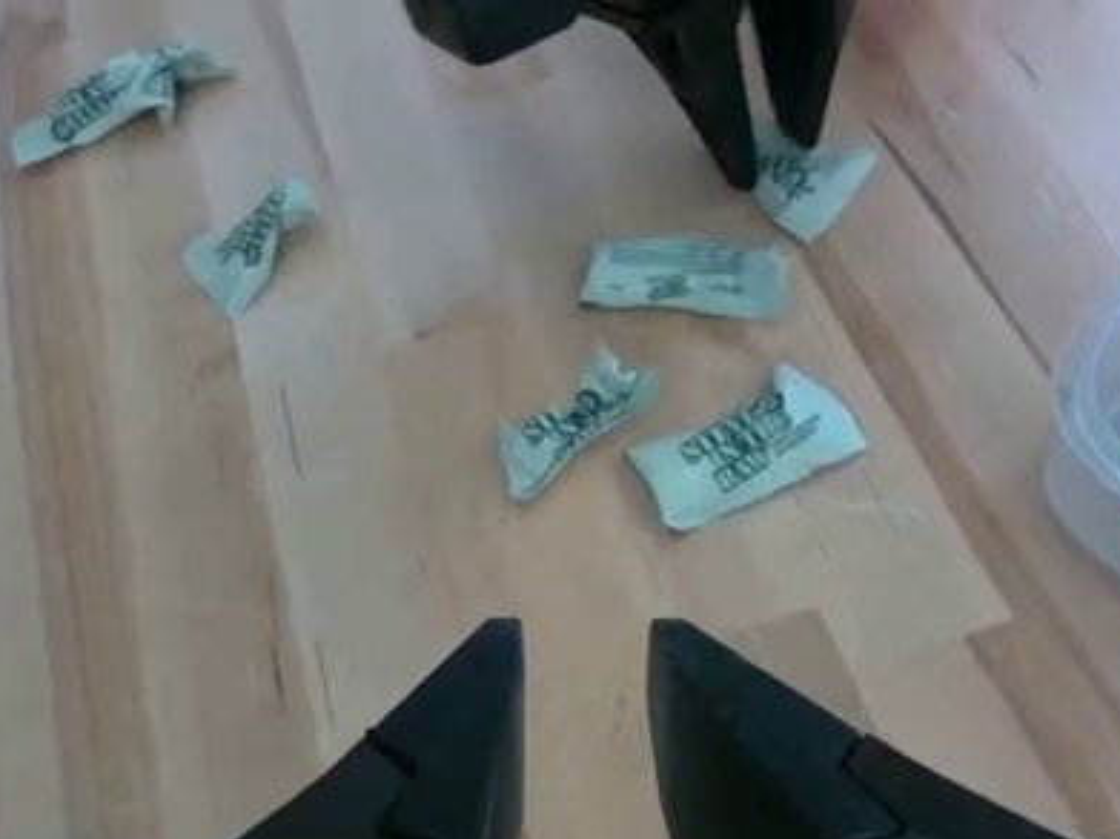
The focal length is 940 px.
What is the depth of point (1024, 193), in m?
0.285
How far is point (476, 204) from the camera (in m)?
0.316
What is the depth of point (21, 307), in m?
0.326
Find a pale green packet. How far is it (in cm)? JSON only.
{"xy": [537, 445], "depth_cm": 26.2}
